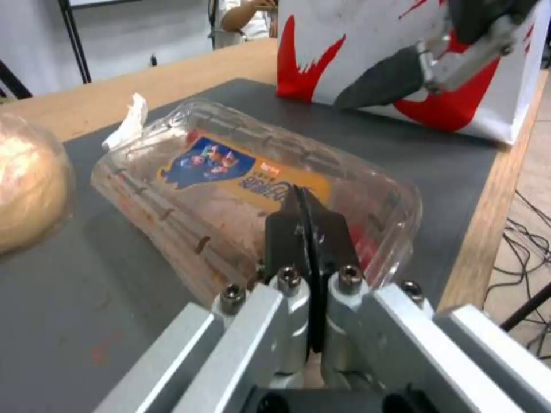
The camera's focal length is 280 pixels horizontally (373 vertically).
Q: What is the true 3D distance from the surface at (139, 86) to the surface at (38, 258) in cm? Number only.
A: 37.4
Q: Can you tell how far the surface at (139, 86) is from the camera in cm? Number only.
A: 50.1
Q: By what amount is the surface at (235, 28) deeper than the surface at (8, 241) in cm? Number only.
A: 162.6
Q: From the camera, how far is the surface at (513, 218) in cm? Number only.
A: 138.1
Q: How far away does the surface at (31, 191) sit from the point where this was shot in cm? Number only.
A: 19.1
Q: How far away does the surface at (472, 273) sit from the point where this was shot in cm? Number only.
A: 17.1
